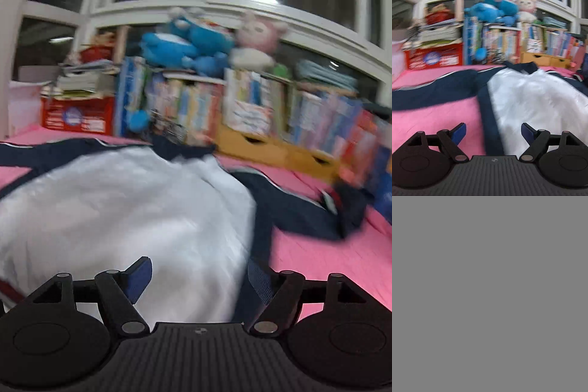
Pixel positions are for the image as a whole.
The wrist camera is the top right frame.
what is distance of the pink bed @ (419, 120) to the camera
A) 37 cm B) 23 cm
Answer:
B
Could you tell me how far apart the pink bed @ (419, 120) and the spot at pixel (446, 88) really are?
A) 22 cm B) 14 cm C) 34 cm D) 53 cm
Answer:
B
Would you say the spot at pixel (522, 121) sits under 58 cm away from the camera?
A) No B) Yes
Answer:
B
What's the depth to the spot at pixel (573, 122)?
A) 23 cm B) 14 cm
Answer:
A
